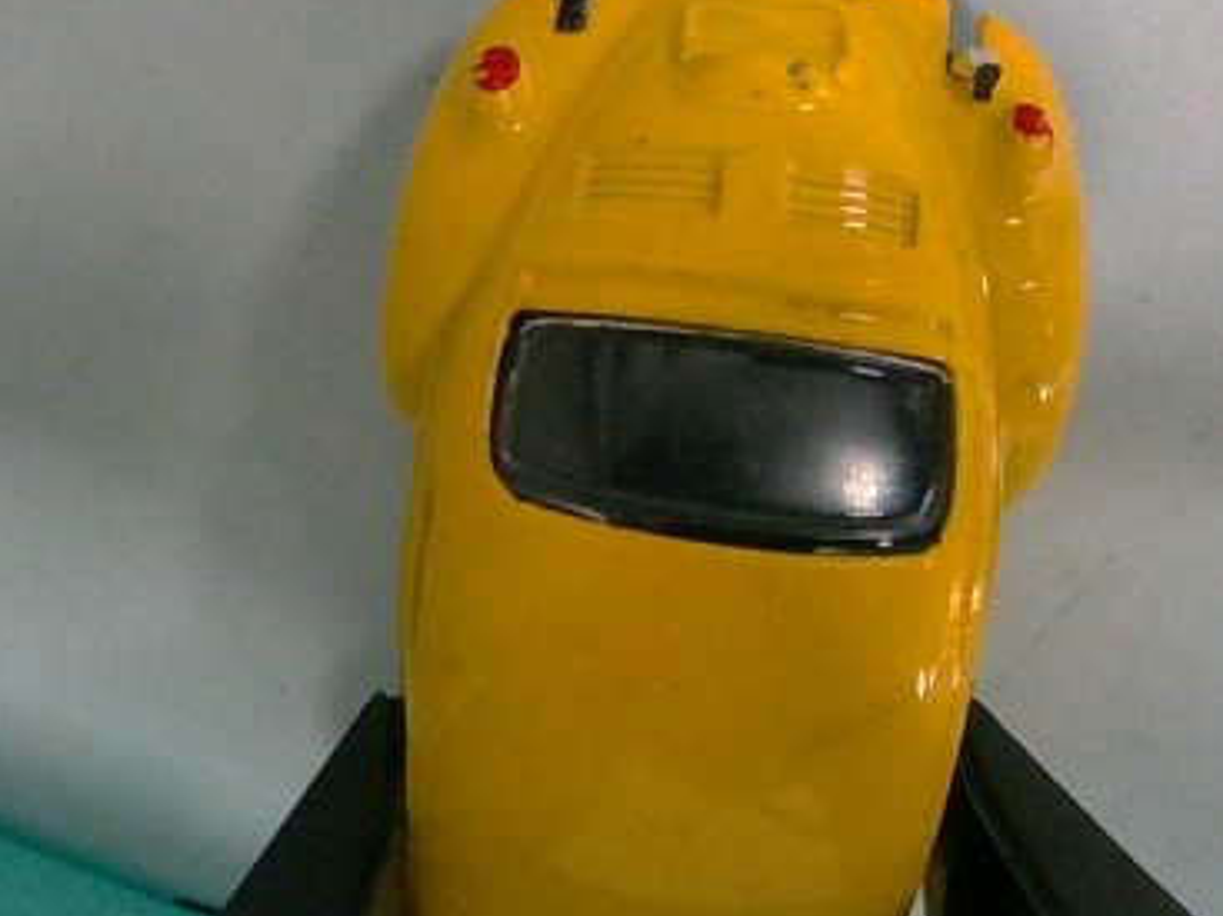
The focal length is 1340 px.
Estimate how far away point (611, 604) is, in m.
0.077
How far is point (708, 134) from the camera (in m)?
0.078
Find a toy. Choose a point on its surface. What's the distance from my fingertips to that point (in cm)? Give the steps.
Where the fingertips would meet: at (635, 709), depth ≈ 10.2 cm
Toy: at (704, 577), depth ≈ 7.6 cm
Ahead = object depth - fingertip depth = 7.6 - 10.2 = -2.6 cm
Right of the fingertips ≈ 0.2 cm
Down from the fingertips ≈ -1.3 cm
Total distance = √(ahead² + right² + down²) = √((-2.6)² + 0.2² + (-1.3)²) = 2.9 cm
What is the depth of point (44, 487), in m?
0.140
